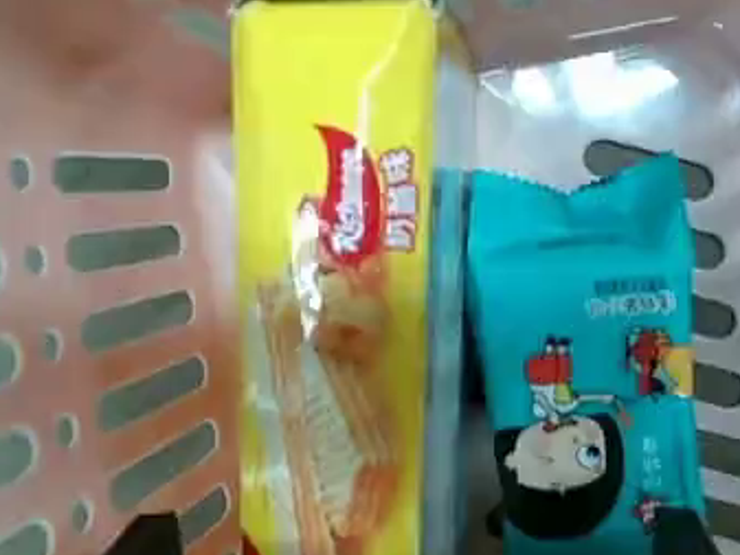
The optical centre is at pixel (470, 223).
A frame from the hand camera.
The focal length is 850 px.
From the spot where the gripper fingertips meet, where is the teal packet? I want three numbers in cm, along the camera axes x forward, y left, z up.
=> (3.6, -3.3, 4.3)
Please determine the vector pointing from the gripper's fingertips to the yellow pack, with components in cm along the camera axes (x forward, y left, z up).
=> (-2.5, 1.0, 7.6)
